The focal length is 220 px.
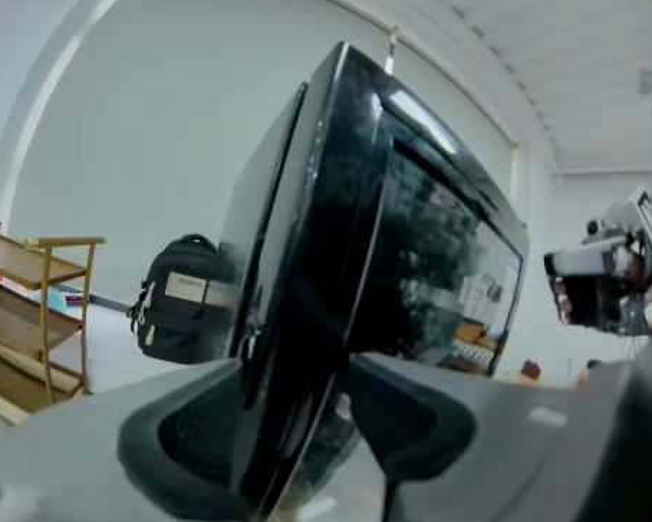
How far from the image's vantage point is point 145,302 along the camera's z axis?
590 mm

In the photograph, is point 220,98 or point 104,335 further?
point 220,98

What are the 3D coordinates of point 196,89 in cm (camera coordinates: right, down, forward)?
(-57.7, -80.7, 72.6)

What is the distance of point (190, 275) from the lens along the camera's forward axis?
2.157 ft

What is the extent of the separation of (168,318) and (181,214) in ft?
1.506

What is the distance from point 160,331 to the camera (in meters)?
0.587

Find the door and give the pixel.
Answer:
(309, 246)

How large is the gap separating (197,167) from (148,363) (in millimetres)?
850

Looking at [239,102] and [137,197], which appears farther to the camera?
[239,102]

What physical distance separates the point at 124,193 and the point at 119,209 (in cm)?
7.3

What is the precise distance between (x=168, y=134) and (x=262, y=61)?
615mm

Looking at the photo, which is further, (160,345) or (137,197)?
(137,197)

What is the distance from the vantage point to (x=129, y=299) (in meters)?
0.741

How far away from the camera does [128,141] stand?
634mm

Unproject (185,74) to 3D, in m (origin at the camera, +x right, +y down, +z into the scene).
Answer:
(-0.627, -0.896, 0.686)

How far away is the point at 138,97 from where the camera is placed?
0.609m

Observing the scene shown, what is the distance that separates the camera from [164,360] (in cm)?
60.8

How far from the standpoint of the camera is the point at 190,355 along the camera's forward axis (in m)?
0.644
